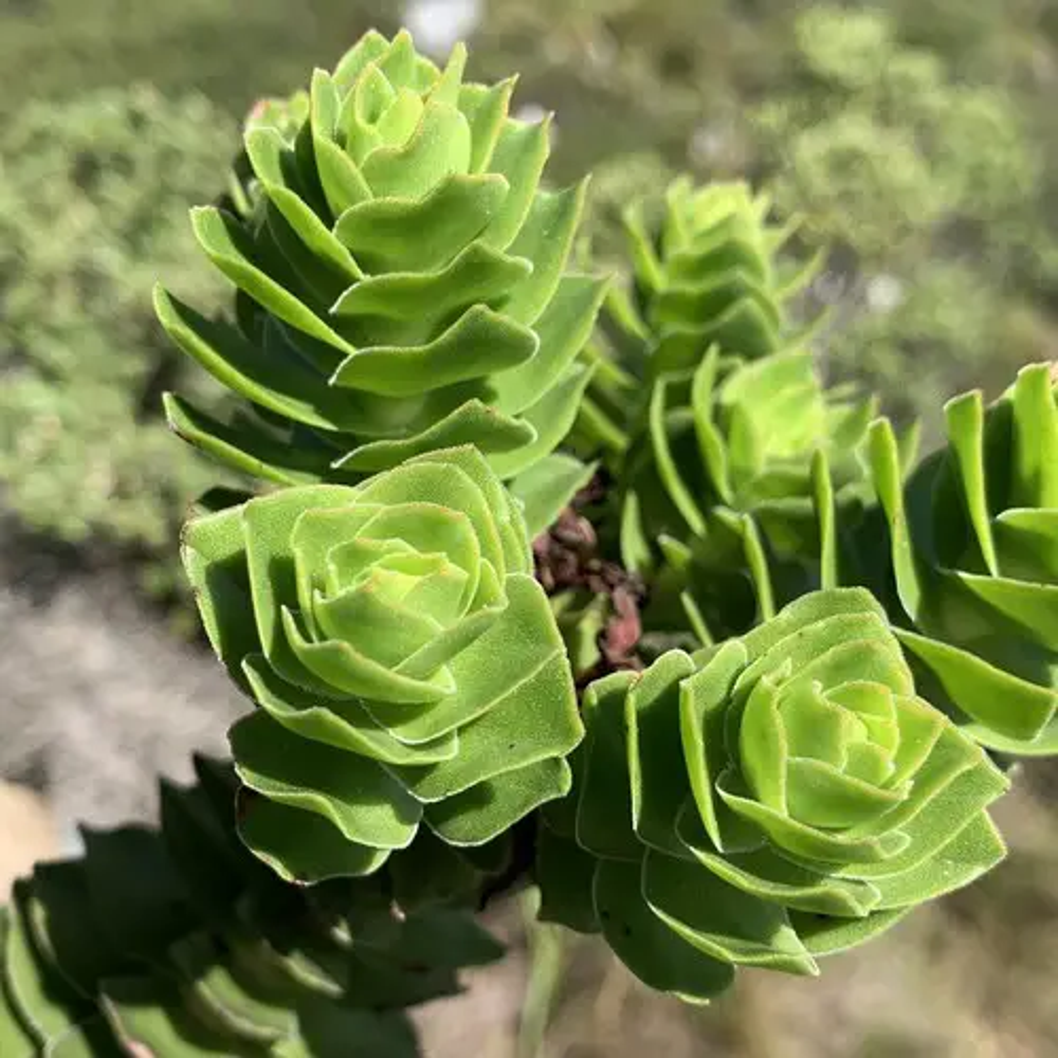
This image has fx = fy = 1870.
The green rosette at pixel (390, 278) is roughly 45 mm across.
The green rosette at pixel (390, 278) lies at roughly 181 mm from the camera.
